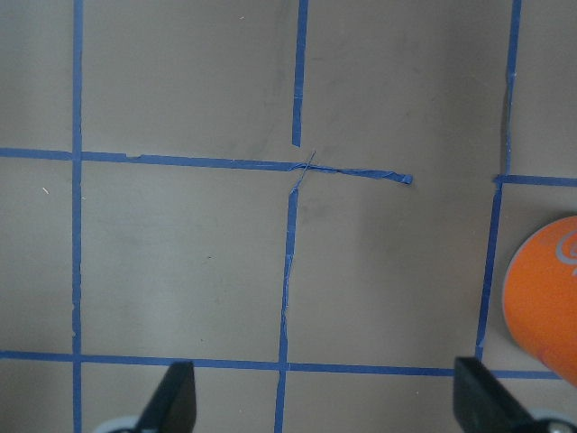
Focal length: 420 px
What distance is pixel (325,394) from the camera at?
Options: 20.3 inches | 40.8 inches
20.3 inches
What distance separates pixel (38,53) from the camera?
Options: 17.8 inches | 70.3 inches | 35.4 inches
17.8 inches
the camera and pixel (452,377) more than 9 inches apart?
Options: Yes | No
Yes
From pixel (38,53), how far is pixel (325,394)?
Options: 41.9 inches | 20.1 inches
20.1 inches
how far away is pixel (113,323) from pixel (452,377)
Options: 32.7 inches | 16.4 inches
16.4 inches
Give me the depth of pixel (10,85).
Options: 33.5 inches | 18.0 inches | 9.6 inches | 5.2 inches
18.0 inches
